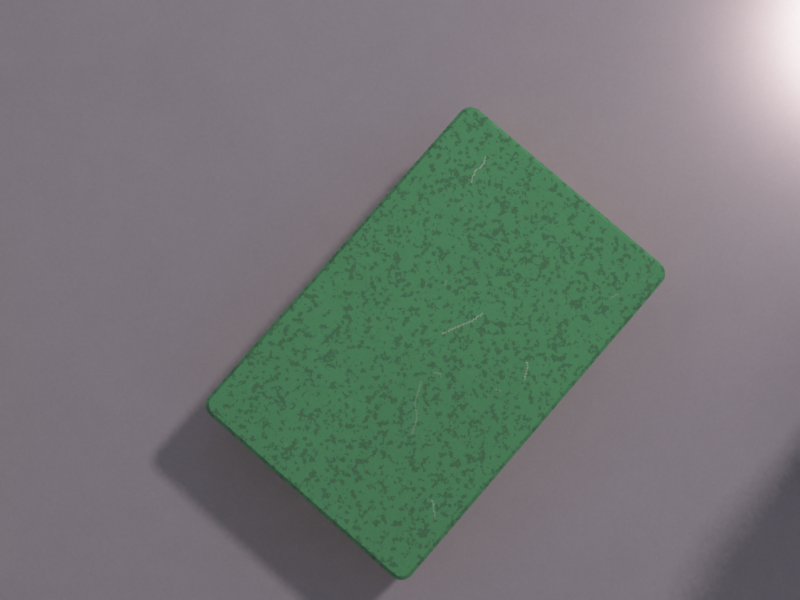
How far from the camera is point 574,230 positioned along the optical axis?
1.178ft

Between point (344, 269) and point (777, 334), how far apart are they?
0.422ft

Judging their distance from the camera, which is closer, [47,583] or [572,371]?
[572,371]

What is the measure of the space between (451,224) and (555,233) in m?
0.028

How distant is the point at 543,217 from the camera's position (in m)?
0.359

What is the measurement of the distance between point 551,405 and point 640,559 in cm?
5.9

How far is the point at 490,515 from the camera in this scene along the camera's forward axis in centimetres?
38.0

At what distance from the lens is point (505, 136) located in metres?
0.362

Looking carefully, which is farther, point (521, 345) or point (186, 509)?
point (186, 509)

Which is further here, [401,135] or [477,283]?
[401,135]

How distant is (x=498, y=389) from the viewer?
0.354m

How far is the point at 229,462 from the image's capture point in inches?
15.04

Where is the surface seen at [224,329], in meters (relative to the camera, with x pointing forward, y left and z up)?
(0.386, 0.051, -0.009)

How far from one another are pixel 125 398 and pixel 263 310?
0.155 feet

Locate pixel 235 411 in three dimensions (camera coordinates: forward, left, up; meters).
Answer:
(0.354, 0.044, -0.030)

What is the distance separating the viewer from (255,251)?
38.9 cm

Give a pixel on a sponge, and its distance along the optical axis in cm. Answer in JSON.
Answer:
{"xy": [435, 342], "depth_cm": 35.6}

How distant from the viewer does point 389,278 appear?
35.8cm
